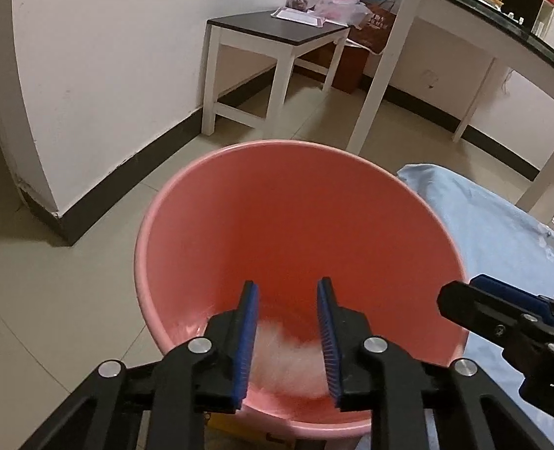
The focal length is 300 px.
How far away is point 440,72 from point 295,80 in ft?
3.05

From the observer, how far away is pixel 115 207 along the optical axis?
0.81 metres

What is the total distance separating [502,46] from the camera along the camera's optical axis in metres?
0.49

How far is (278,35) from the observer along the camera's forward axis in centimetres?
78.2

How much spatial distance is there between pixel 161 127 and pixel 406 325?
911 mm

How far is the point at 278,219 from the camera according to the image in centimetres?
28.8

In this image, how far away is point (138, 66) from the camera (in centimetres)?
65.1

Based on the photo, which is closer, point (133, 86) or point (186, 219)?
point (186, 219)

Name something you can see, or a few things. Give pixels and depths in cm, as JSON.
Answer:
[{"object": "long white desk", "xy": [507, 49], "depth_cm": 48.4}, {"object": "small dark-topped side table", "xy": [280, 30], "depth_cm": 84.1}, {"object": "pink bucket", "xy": [296, 201], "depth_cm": 27.9}]

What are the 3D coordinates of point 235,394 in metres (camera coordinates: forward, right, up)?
(0.068, -0.011, -0.044)

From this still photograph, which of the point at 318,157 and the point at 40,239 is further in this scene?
the point at 40,239

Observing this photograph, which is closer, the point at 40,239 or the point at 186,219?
the point at 186,219

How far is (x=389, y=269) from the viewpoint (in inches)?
10.01

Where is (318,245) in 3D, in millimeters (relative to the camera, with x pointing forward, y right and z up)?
(295, 41, -21)

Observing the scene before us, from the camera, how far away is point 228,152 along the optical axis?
0.762ft

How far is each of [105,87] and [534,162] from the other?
2507 millimetres

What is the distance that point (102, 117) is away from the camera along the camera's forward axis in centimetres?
62.3

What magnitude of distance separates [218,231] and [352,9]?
4.797 feet
